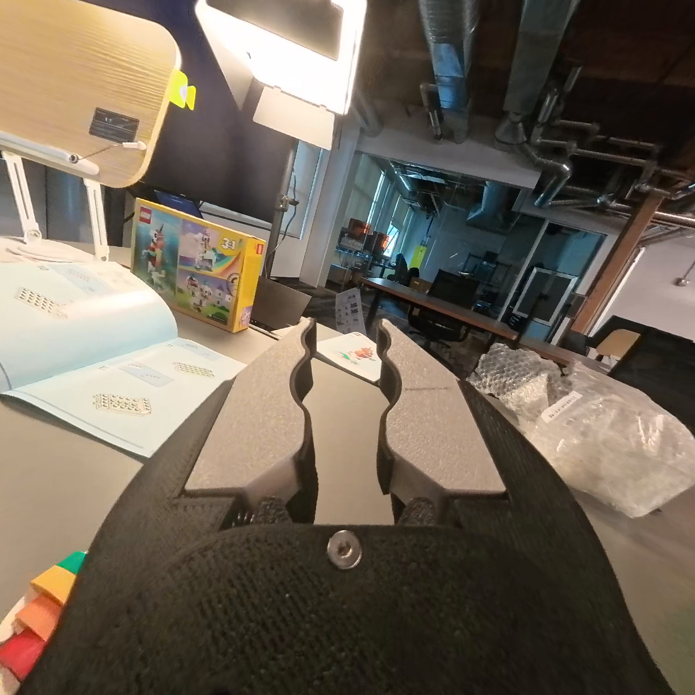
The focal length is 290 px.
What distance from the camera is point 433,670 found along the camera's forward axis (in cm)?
3.8

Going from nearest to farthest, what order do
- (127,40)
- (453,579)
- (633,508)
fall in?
(453,579) < (633,508) < (127,40)

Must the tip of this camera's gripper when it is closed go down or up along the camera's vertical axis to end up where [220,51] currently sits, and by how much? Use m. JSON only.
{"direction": "up", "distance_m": 0.470}

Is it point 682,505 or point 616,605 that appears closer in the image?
point 616,605

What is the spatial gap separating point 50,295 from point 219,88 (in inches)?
73.24

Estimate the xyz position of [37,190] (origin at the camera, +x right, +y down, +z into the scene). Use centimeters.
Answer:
(-224.7, -113.6, 211.6)

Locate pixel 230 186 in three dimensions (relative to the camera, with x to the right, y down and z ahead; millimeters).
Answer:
(-725, -996, 1804)

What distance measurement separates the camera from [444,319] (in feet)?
9.140

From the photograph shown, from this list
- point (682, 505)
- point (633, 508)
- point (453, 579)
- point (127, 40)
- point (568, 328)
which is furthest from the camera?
point (568, 328)

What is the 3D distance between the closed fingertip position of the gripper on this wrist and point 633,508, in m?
0.359

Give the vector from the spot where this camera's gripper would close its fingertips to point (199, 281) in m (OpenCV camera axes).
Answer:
(-0.218, -0.084, 0.276)

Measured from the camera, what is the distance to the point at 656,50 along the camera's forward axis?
2511 mm

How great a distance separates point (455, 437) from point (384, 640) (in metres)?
0.045

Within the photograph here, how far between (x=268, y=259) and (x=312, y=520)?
69.8 cm

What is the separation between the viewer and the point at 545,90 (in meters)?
3.048

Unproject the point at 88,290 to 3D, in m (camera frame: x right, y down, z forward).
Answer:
(-0.262, -0.057, 0.295)

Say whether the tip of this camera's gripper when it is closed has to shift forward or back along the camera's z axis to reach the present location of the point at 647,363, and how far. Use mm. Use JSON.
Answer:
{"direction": "forward", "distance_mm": 1308}

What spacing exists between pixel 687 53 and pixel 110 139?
14.299 ft

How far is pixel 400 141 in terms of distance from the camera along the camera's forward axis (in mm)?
4625

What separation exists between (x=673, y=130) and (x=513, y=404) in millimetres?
5112

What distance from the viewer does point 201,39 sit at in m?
1.365

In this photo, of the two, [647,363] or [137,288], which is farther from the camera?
[647,363]

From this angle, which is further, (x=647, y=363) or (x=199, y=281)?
(x=647, y=363)

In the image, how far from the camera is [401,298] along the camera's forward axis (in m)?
2.394

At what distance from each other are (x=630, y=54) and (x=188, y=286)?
14.143 ft

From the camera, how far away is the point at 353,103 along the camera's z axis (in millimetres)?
4035

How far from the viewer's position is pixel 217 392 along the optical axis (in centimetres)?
9.0
